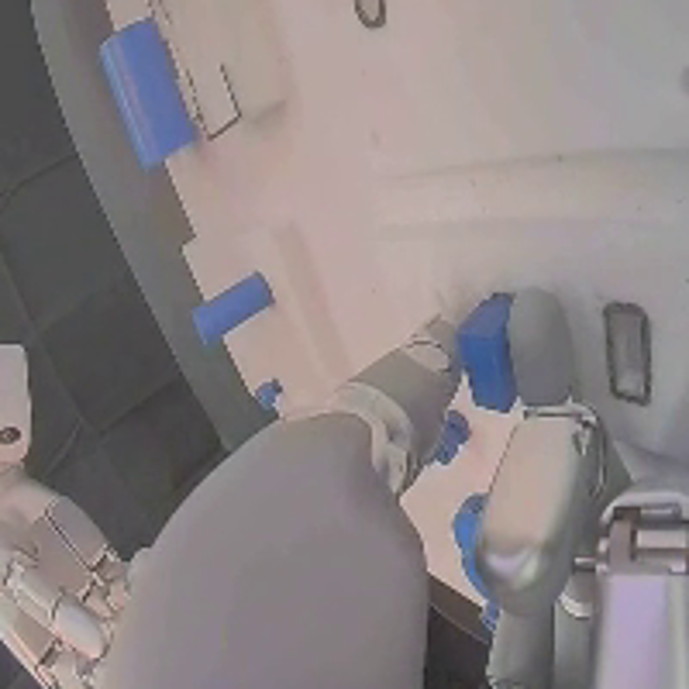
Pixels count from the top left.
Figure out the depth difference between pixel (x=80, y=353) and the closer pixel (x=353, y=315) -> approx. 32.6 in
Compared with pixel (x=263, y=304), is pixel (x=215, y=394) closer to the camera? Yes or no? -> no
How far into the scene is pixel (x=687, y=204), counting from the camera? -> approx. 3.1 in
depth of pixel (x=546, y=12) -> approx. 3.2 in
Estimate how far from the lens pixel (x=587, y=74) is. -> approx. 3.2 in
